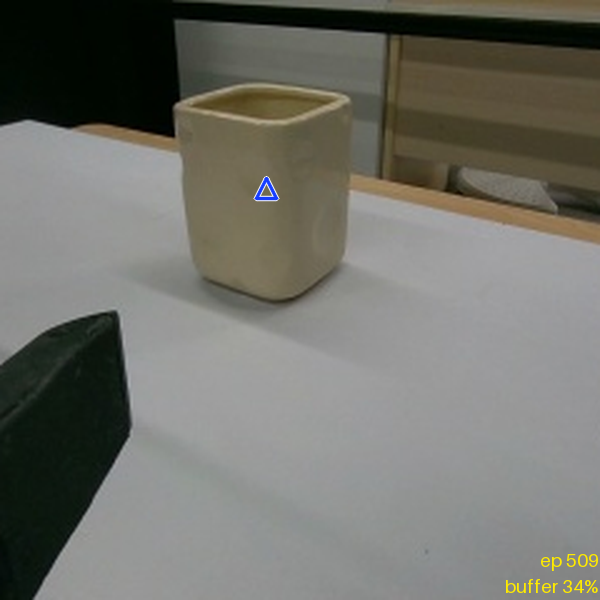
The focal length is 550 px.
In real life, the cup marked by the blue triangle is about 0.13 meters long.
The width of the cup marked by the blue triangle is 0.09 meters.
